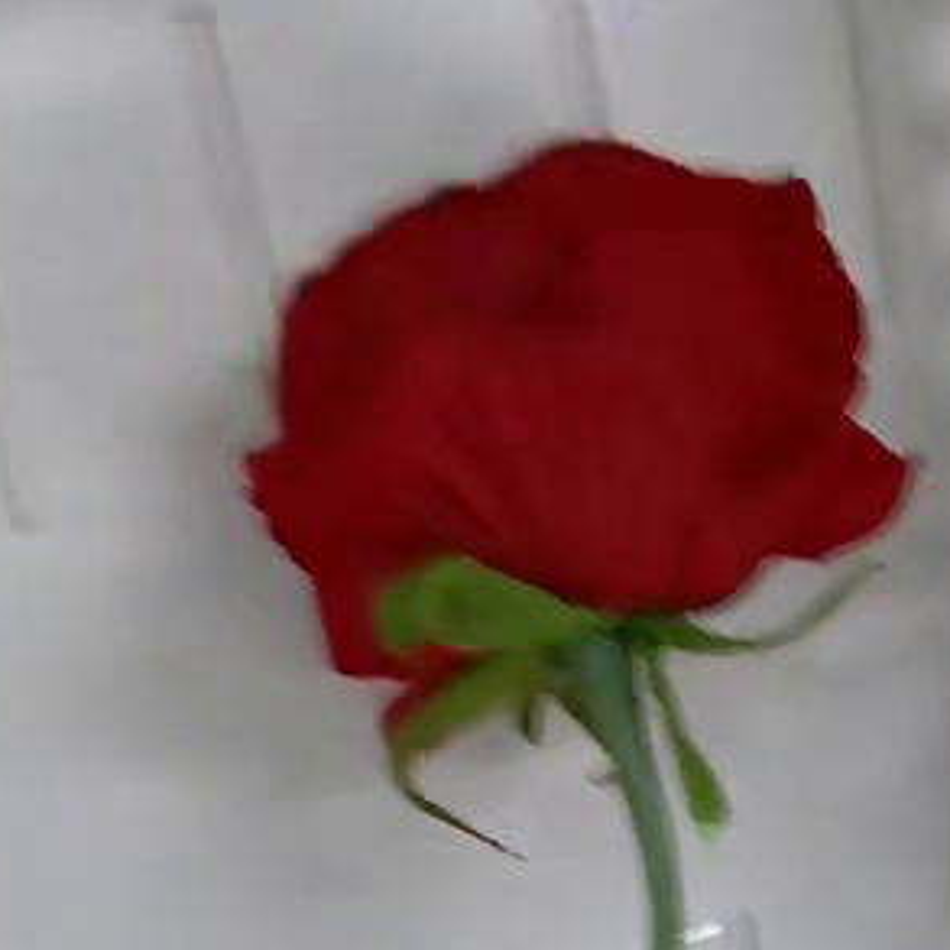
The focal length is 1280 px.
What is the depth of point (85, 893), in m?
0.23
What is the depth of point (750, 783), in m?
0.24
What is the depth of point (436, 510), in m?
0.15
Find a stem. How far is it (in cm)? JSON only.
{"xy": [607, 685], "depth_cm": 17.0}
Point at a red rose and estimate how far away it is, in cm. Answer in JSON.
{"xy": [601, 374], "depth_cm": 15.1}
